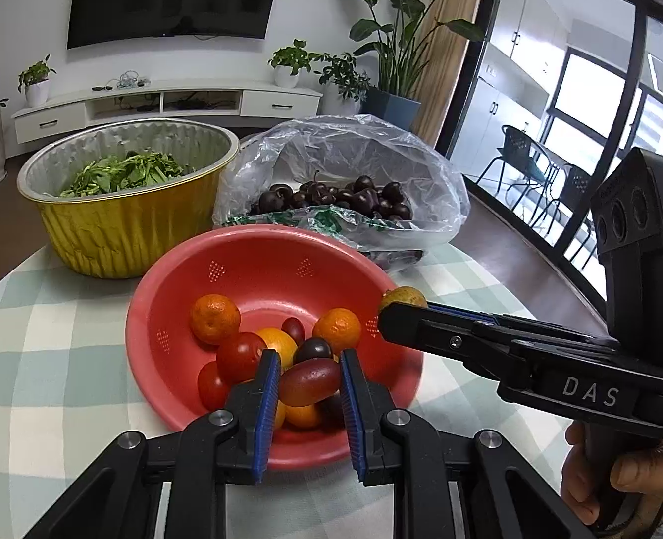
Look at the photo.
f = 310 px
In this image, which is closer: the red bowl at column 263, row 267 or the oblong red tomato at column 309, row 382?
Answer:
The oblong red tomato.
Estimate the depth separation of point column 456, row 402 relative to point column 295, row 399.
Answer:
It's 12.5 centimetres farther away.
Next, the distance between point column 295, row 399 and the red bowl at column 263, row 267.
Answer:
Approximately 16.8 centimetres.
